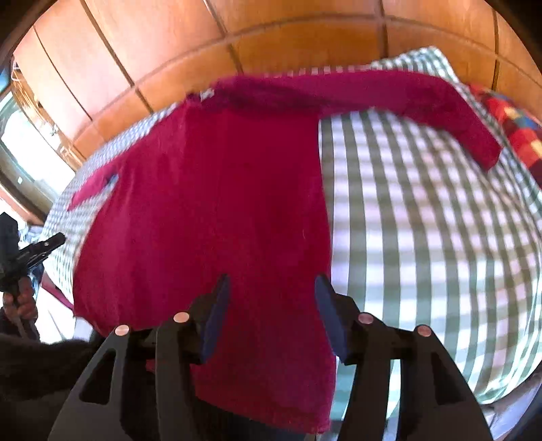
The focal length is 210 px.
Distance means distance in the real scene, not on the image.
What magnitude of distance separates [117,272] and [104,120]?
0.839 metres

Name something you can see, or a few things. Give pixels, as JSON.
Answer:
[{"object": "multicoloured checked pillow", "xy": [507, 125]}]

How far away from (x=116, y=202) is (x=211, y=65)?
44.6 cm

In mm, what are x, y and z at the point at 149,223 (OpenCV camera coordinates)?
(-136, 2, 219)

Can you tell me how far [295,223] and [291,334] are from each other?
9.2cm

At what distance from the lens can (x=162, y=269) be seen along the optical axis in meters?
0.183

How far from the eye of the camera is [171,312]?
0.523 feet

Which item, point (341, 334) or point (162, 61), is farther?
point (162, 61)

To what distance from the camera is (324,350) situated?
0.121 meters

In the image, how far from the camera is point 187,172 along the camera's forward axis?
24.4 cm

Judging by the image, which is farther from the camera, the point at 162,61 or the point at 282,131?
the point at 162,61

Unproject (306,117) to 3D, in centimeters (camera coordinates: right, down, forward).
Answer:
(5.9, -14.7, 26.1)

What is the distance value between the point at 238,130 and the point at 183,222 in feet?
0.490

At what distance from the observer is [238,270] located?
0.168 meters

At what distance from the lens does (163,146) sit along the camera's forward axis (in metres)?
0.306

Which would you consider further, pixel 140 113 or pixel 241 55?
pixel 140 113

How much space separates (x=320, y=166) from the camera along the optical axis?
208 mm

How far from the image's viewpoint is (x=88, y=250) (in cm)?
23.7
